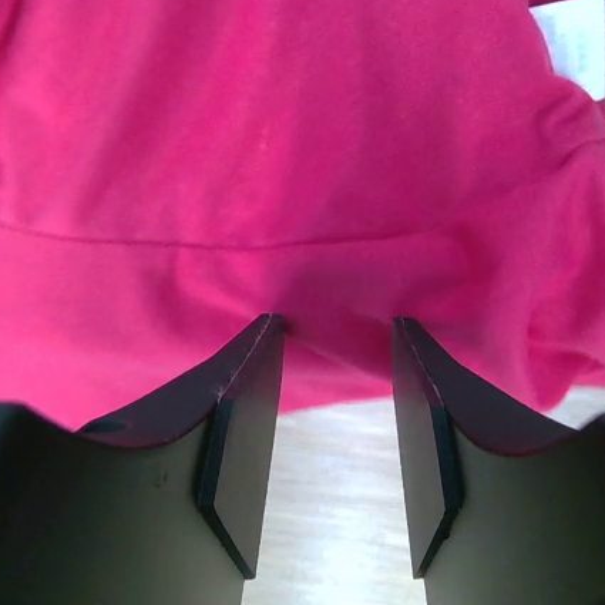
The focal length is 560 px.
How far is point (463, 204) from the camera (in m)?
0.153
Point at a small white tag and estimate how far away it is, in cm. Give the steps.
Pixel: (574, 24)
Endpoints: (567, 0), (586, 92)
Apparent size = sqrt((586 - 567)**2 + (92 - 0)**2) = 94 px
Physical size ~ 2.4 cm
Depth = focal length * physical size / apparent size = 560 * 2.4 / 94 = 14.3 cm
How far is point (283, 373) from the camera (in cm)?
16.8
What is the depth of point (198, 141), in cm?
15.5
